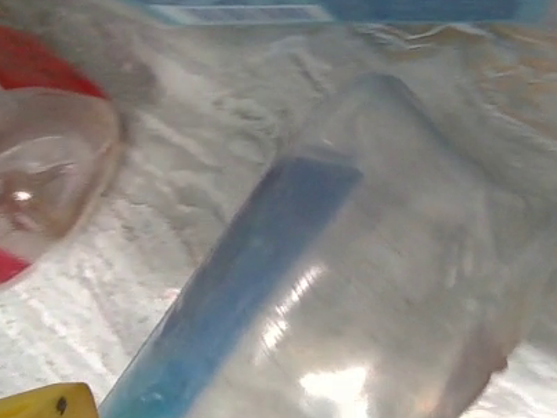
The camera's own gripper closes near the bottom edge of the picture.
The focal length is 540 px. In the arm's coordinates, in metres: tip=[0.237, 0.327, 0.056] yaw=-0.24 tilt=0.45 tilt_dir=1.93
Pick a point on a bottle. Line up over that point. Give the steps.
Bottle: pixel (377, 277)
Where the gripper would land: (372, 349)
Error right in the picture ≈ 0.001 m
Error up in the picture ≈ 0.017 m
Picture right, in the arm's axes = (cos(yaw), sin(yaw)) = (cos(-0.24), sin(-0.24)) = (0.971, -0.238)
Picture up, in the arm's axes = (-sin(yaw), cos(yaw)) = (0.238, 0.971)
Move = error right * picture right + error up * picture up = 0.001 * (0.971, -0.238) + 0.017 * (0.238, 0.971) = (0.005, 0.016) m
New position = tip + move = (0.237, 0.327) + (0.005, 0.016) = (0.242, 0.343) m
Distance to move = sqrt(0.005^2 + 0.016^2) = 0.017 m
Already lined up (within 0.02 m)? 0.017 < 0.02, so yes
